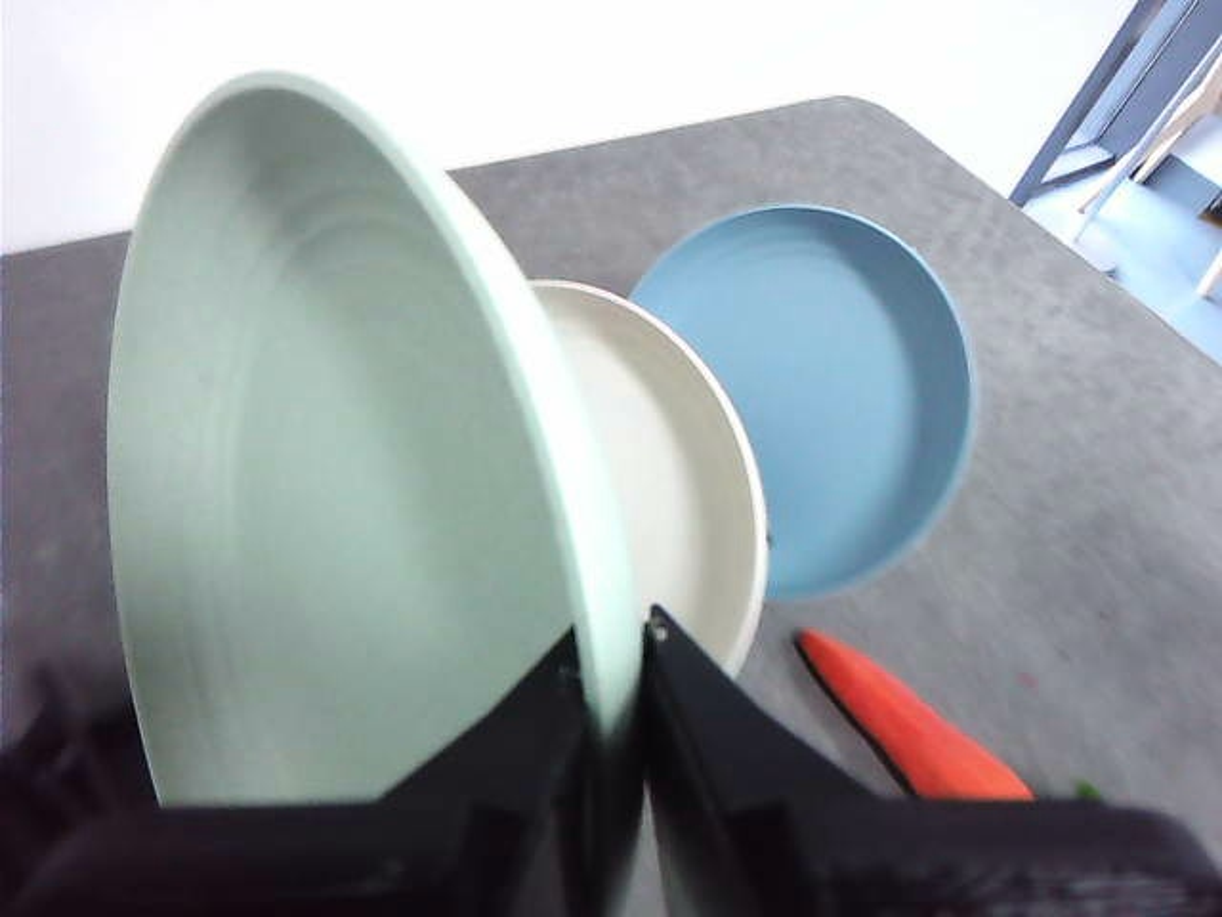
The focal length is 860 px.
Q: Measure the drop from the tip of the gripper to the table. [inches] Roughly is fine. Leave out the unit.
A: 11
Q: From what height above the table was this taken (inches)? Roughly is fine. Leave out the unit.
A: 15
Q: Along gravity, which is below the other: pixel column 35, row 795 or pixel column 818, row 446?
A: pixel column 35, row 795
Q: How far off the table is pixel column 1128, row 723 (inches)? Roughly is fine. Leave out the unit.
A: 0
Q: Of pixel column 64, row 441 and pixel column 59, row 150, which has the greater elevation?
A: pixel column 59, row 150
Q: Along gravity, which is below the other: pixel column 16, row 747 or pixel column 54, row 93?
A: pixel column 16, row 747
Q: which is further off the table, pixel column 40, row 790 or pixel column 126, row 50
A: pixel column 126, row 50
